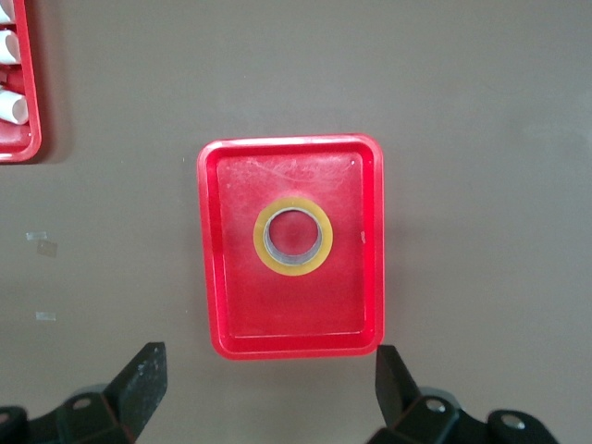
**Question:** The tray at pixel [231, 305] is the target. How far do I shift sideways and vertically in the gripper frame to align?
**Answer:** Left 9.2 cm / down 11.8 cm

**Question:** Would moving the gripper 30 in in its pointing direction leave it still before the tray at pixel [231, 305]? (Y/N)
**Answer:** N

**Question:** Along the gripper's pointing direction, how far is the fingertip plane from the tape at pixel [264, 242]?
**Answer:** ~35.2 cm

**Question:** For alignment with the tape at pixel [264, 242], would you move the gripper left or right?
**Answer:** Left

